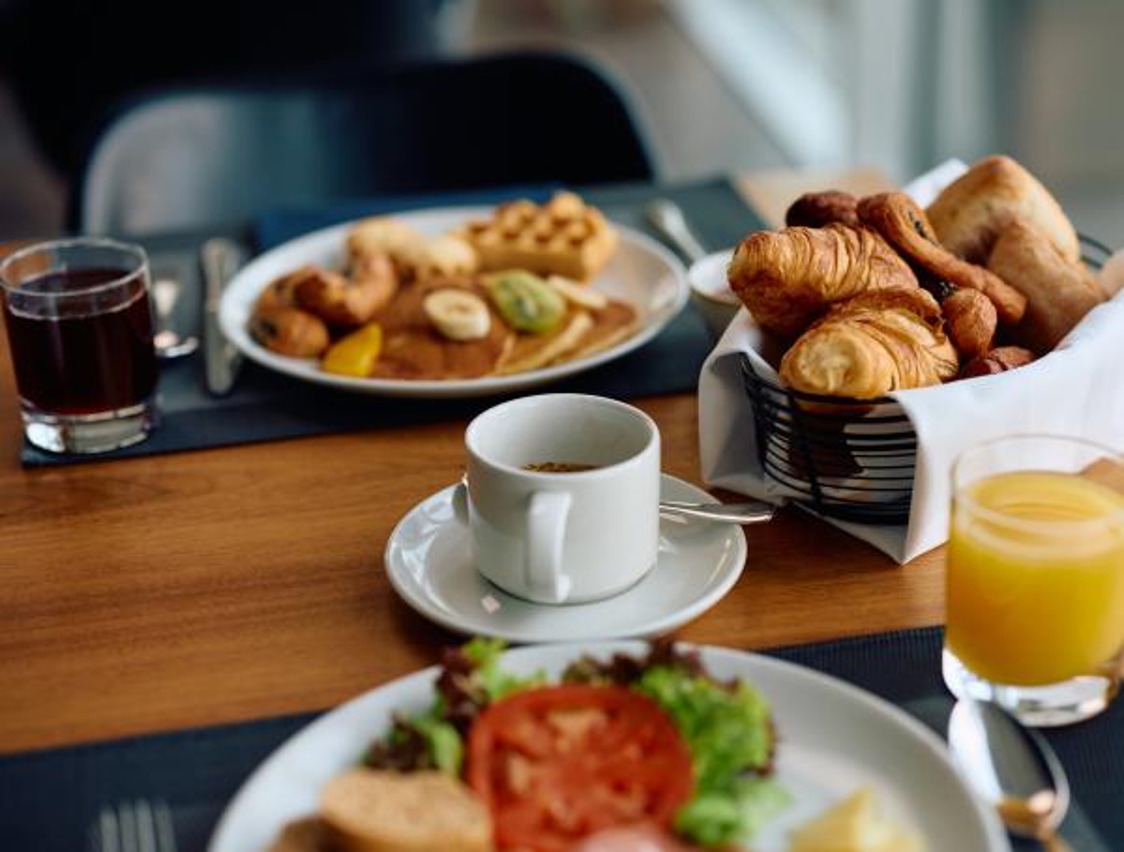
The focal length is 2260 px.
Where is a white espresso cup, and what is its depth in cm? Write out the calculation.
Location: (562, 504)
Endpoints: (547, 396), (577, 602)
Size in pixels = √((577 - 547)² + (602 - 396)²) = 208 px
Physical size ≈ 8.7 cm
Distance = focal length · physical size / size in pixels = 2260 · 8.7 / 208 = 94.5 cm
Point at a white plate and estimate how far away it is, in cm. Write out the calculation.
Location: (325, 246)
Endpoints: (220, 313), (684, 298)
Size in pixels = √((684 - 220)² + (313 - 298)²) = 464 px
Physical size ≈ 27.3 cm
Distance = focal length · physical size / size in pixels = 2260 · 27.3 / 464 = 133.0 cm
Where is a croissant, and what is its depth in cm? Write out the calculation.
Location: (812, 272)
Endpoints: (731, 285), (903, 261)
Size in pixels = √((903 - 731)² + (285 - 261)²) = 174 px
Physical size ≈ 7.9 cm
Distance = focal length · physical size / size in pixels = 2260 · 7.9 / 174 = 102.6 cm
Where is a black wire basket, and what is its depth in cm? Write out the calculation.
Location: (842, 444)
Endpoints: (770, 478), (1108, 253)
Size in pixels = √((1108 - 770)² + (478 - 253)²) = 406 px
Physical size ≈ 18.2 cm
Distance = focal length · physical size / size in pixels = 2260 · 18.2 / 406 = 101.3 cm
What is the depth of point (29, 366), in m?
1.12
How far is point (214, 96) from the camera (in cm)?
160.4
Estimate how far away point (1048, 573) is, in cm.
88.3
